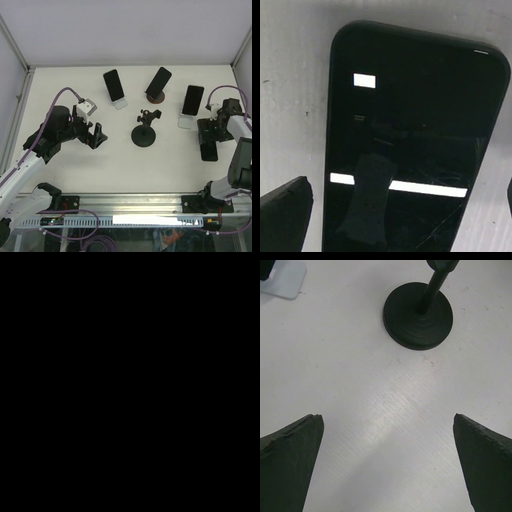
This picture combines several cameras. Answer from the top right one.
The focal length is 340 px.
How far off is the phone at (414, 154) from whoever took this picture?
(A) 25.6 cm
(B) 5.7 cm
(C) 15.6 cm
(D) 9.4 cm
(C)
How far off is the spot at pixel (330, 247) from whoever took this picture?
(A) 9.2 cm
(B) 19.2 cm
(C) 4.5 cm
(B)
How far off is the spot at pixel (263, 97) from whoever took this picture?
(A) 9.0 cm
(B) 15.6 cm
(B)
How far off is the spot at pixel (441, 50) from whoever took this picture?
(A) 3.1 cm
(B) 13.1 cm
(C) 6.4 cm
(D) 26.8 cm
(B)
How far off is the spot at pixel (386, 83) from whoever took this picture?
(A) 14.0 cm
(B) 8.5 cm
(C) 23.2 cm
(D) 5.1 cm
(A)
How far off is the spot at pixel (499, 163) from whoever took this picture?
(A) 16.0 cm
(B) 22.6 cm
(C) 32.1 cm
(A)
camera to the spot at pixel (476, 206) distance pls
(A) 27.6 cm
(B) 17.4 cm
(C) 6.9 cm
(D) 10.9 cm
(B)
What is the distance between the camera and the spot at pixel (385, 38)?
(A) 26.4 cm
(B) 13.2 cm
(B)
